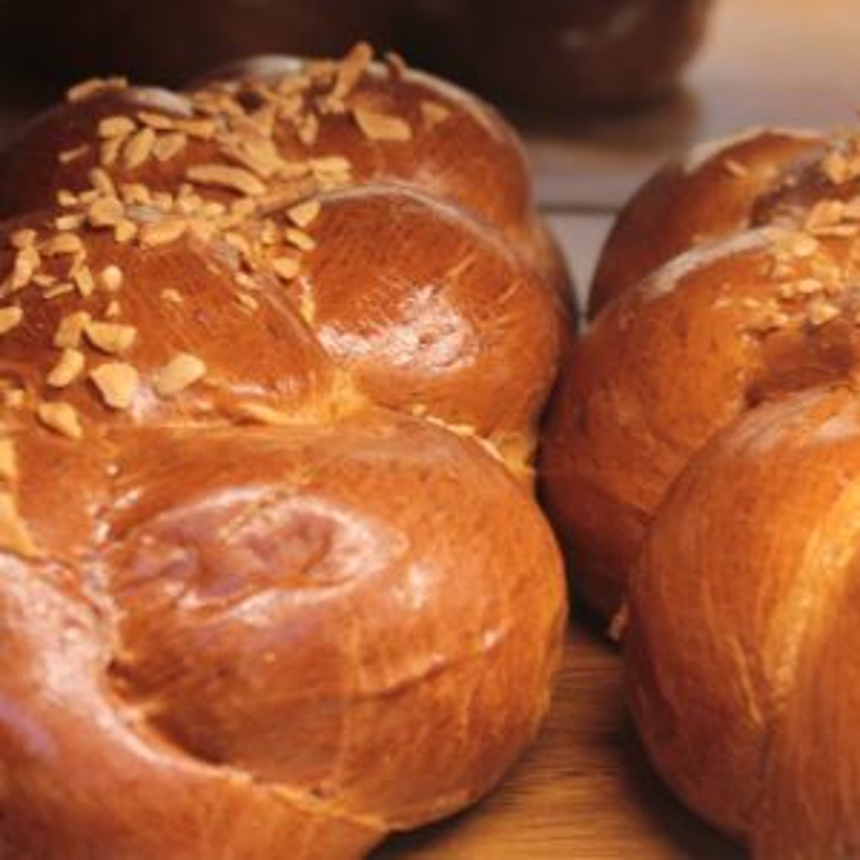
(1) Please tell me the depth of the toasted almond flake at pixel [227, 179] as seen from the camera. [centimeters] Round it. Answer in a sentence.
Solution: Its depth is about 54 centimetres.
